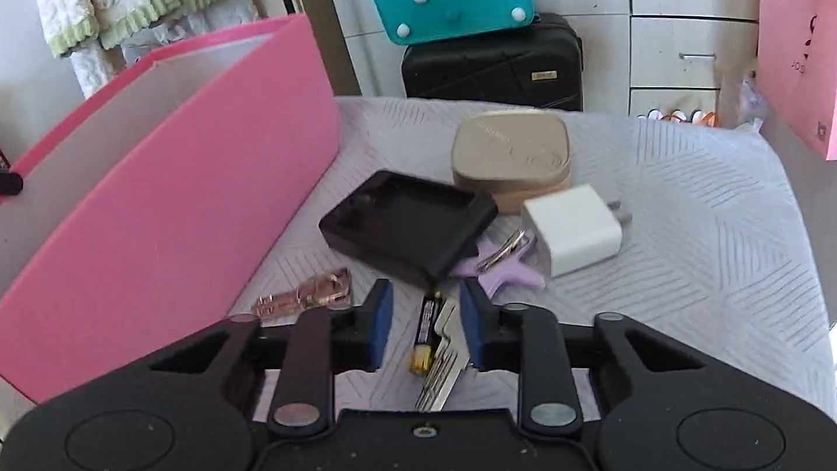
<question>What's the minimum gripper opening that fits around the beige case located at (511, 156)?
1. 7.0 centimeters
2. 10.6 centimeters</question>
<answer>1. 7.0 centimeters</answer>
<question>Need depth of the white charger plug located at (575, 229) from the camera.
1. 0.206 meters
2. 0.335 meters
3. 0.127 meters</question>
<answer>1. 0.206 meters</answer>
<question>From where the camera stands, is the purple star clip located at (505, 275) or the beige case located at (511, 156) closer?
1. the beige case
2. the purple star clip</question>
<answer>2. the purple star clip</answer>
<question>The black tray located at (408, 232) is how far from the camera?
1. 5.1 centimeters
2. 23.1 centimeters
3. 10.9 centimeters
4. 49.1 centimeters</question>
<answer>2. 23.1 centimeters</answer>
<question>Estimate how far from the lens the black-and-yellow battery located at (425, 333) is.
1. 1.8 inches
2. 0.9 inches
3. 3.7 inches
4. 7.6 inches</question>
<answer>4. 7.6 inches</answer>
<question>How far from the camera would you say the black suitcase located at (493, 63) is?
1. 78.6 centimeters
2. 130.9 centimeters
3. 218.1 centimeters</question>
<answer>1. 78.6 centimeters</answer>
